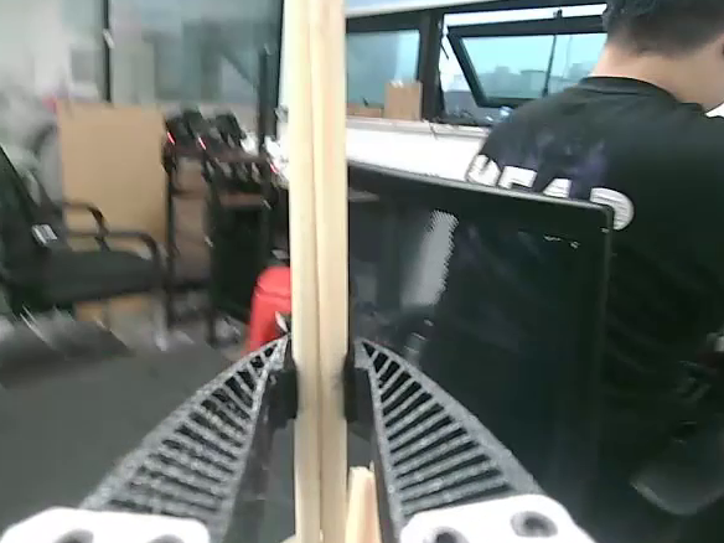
Report the depth value at the spot at x=718, y=78. Report lengths in cm. Reply in plain English. -> I'd say 55.3 centimetres.
Find the real distance, not the image one, between the spot at x=332, y=444 and the spot at x=234, y=227. Report lengths in cm. Reply in plain English. -> Close to 162.9 centimetres.
Distance of the spot at x=652, y=263 relative to the spot at x=67, y=120 in cm? Reply in plain English. -> approx 158.7 centimetres
How far is the spot at x=234, y=227 from where the picture was taken in cm? Reply in plain English. -> About 170.3 centimetres from the camera.
Tell me the distance from the viewpoint to the spot at x=67, y=120. Report lengths in cm. Reply in plain English. -> Estimated at 157.6 centimetres.
Now determine: the spot at x=652, y=263 or the spot at x=332, y=444, which is farther from the camera? Reply in plain English. -> My answer is the spot at x=652, y=263.
depth of the spot at x=190, y=190
Report lengths in cm. Reply in plain English. -> It's about 170.9 centimetres away.
